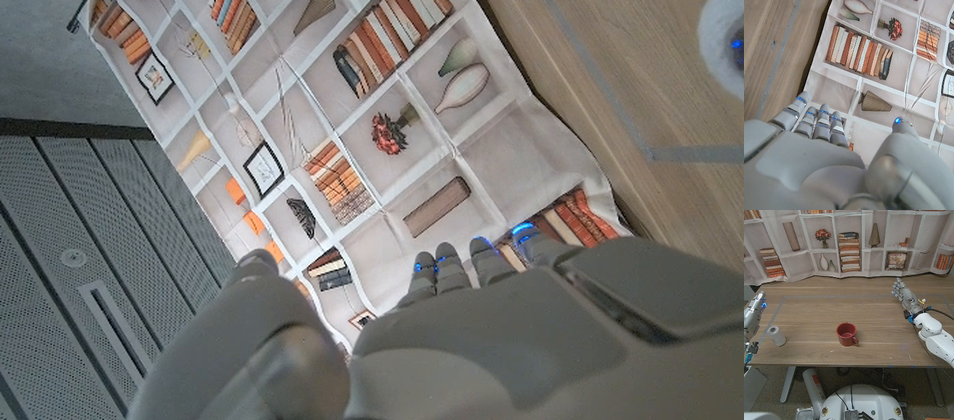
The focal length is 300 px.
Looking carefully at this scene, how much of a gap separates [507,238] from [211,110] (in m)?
0.80

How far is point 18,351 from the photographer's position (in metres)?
0.92

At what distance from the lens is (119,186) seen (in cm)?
143.1

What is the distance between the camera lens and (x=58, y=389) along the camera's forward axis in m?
0.94

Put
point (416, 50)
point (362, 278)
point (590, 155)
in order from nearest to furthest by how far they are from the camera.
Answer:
point (590, 155) < point (416, 50) < point (362, 278)

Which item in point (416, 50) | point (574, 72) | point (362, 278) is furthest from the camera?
point (362, 278)

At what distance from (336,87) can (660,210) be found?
0.63m

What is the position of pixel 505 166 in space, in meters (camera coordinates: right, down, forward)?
(0.275, -0.082, 0.621)

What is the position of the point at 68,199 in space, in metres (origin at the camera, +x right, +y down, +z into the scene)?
(-1.230, -0.039, 1.233)

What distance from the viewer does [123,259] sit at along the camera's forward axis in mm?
1285

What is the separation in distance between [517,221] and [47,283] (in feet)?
4.91

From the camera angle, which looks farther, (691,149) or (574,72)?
(574,72)

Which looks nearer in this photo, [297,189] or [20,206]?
[297,189]

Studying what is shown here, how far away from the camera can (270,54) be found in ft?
2.47

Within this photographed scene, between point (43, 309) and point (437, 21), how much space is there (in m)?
1.44

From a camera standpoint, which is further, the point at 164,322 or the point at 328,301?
the point at 164,322

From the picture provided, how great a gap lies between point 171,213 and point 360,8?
142.5cm

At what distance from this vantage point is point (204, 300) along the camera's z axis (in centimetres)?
147.8

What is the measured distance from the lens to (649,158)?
392mm

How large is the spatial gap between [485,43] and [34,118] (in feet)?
5.82

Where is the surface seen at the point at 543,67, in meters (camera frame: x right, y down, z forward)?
(0.302, -0.230, 0.536)

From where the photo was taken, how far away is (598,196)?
0.56m

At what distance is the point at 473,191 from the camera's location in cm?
64.8
